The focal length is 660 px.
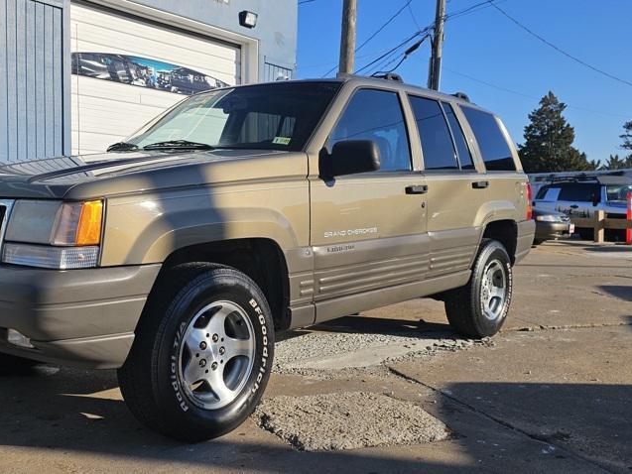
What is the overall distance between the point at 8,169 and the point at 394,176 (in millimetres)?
2334

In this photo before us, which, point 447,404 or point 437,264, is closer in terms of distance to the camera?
point 447,404

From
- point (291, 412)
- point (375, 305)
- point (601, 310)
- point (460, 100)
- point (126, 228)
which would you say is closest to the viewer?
point (126, 228)

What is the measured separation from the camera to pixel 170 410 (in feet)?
9.58

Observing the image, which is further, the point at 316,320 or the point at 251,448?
the point at 316,320

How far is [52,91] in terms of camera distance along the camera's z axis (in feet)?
28.4

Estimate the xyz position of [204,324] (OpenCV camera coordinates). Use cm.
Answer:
(-53, 42, 315)

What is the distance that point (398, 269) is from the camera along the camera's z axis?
4.38 meters

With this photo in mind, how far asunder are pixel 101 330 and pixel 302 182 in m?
1.40

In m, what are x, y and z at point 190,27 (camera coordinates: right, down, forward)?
(-2.04, -3.41, 10.69)

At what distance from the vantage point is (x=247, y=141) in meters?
3.94

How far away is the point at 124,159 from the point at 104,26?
6962 millimetres

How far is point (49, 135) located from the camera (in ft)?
28.5

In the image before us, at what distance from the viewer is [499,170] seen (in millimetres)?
5802

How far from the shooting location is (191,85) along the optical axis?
11028 millimetres

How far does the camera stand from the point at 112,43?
9630 millimetres

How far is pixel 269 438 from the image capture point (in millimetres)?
3246

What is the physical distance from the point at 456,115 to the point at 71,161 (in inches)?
124

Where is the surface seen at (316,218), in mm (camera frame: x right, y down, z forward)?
(-2, -101, 3665)

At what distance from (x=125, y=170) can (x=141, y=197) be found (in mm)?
215

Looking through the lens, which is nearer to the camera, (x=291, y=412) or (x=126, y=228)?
(x=126, y=228)

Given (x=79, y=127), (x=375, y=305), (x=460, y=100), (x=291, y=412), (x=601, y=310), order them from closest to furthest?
(x=291, y=412) < (x=375, y=305) < (x=460, y=100) < (x=601, y=310) < (x=79, y=127)

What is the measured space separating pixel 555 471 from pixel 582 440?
493mm
